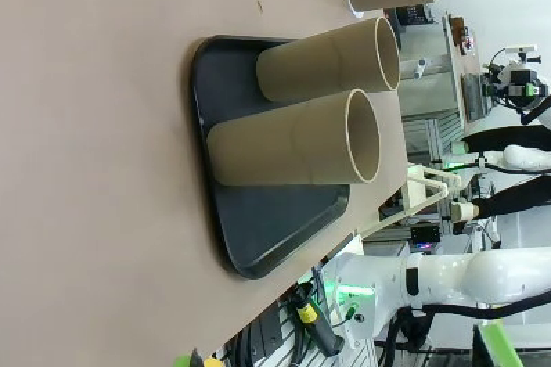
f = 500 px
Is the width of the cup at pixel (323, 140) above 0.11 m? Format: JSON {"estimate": false}
